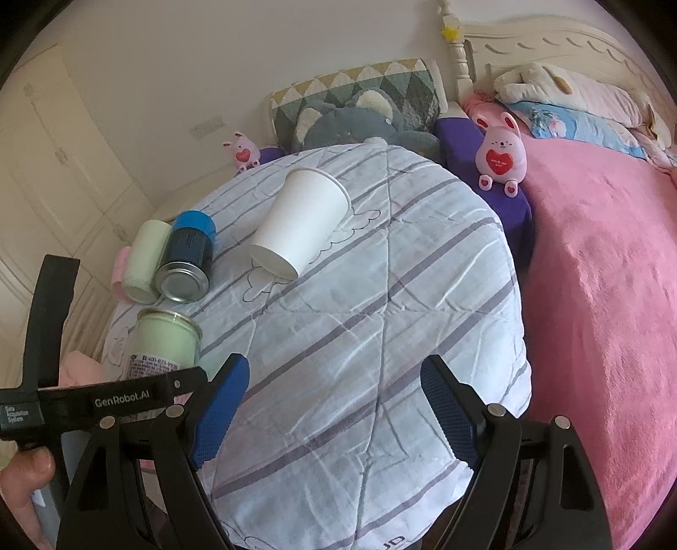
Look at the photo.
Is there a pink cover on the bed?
Yes, there is.
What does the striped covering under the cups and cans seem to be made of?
Fabric
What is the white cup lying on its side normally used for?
It is normally used for holding drinks.
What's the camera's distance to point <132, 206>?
About 1530 millimetres
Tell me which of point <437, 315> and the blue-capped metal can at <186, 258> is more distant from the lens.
The blue-capped metal can at <186, 258>
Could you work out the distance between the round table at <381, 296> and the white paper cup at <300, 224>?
About 85 millimetres
